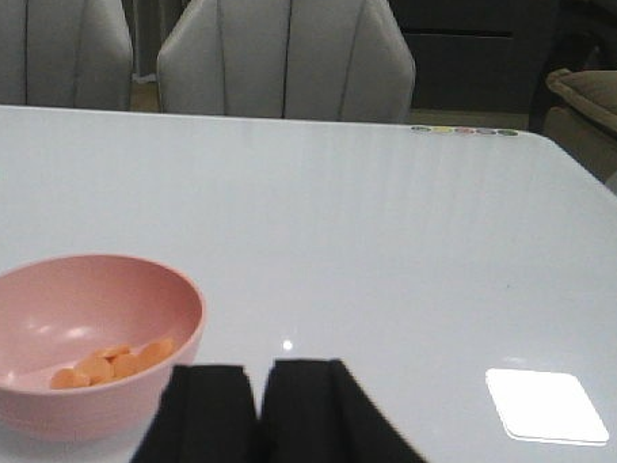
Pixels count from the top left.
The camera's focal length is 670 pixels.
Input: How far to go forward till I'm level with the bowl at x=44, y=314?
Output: 23.9 cm
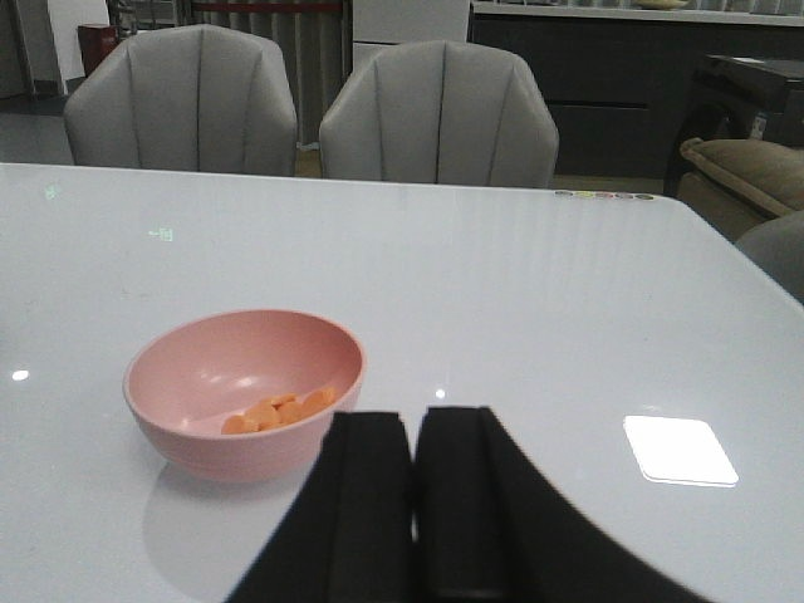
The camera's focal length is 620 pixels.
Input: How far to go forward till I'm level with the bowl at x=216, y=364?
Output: 25.5 cm
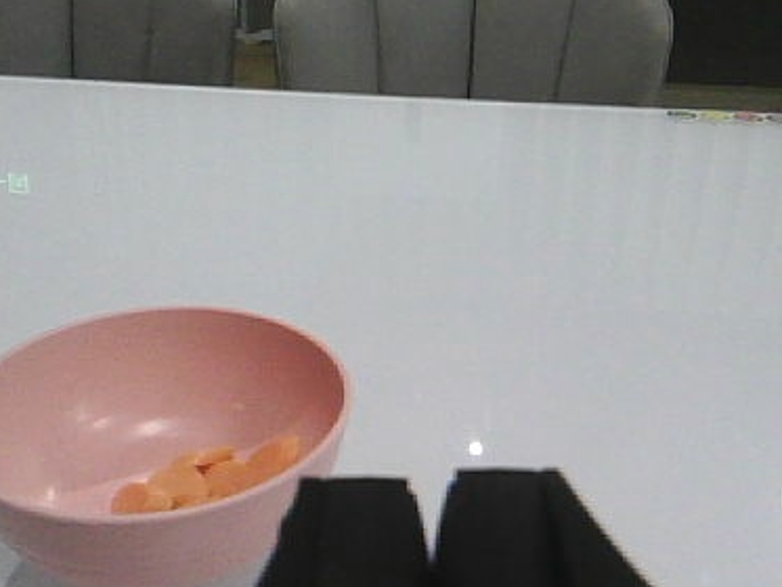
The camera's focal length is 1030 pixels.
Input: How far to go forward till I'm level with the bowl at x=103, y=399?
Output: 24.0 cm
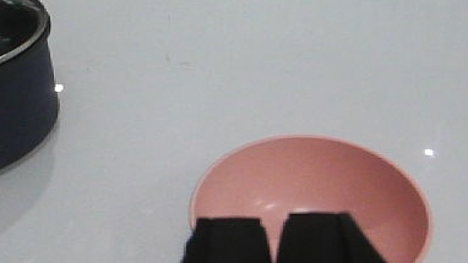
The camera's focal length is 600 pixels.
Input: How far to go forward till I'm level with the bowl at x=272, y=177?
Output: 25.4 cm
